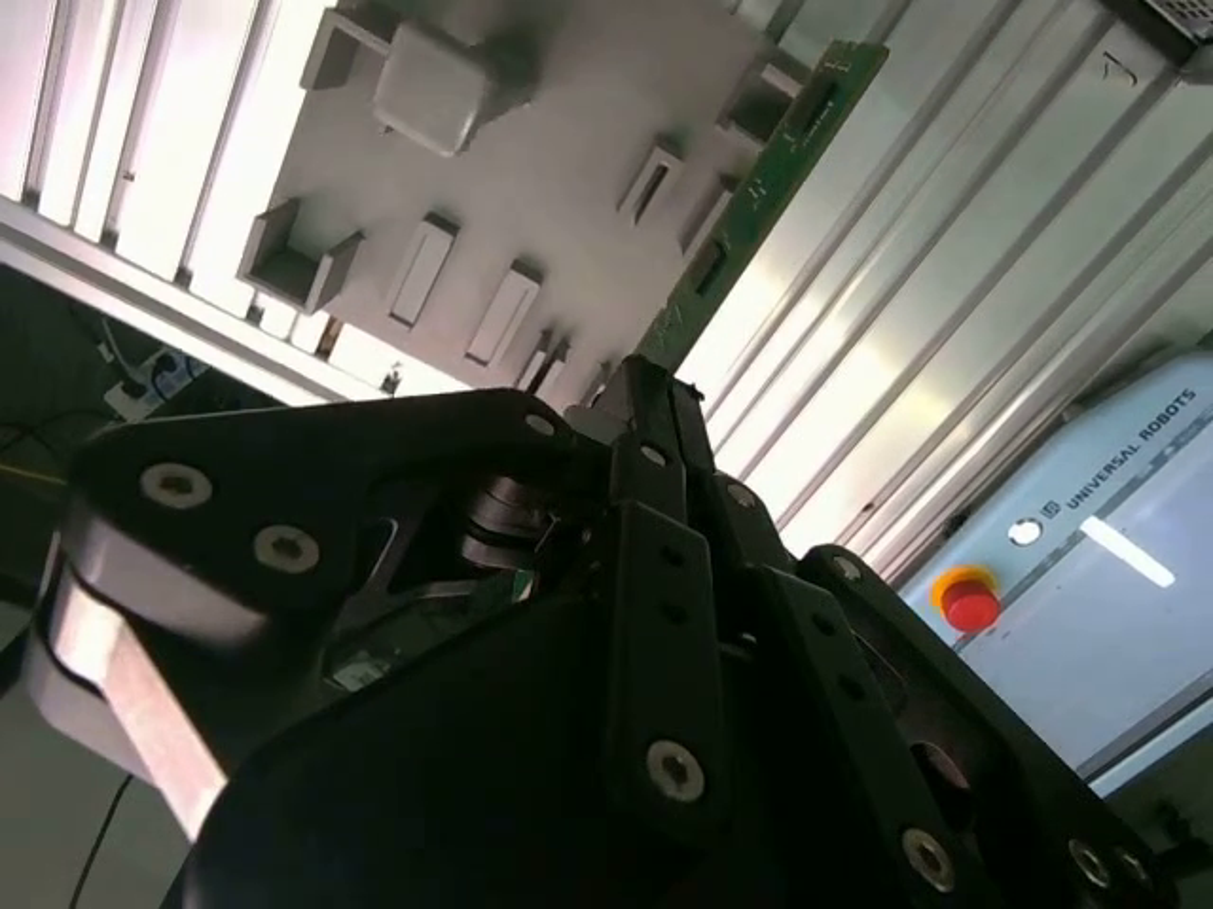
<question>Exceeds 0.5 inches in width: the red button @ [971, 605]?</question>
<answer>yes</answer>
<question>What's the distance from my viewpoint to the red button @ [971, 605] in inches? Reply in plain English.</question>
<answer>The range from the camera to the red button @ [971, 605] is 16.2 inches.</answer>
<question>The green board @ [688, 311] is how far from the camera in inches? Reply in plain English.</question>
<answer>Measured from the camera, the green board @ [688, 311] is 6.8 inches away.</answer>
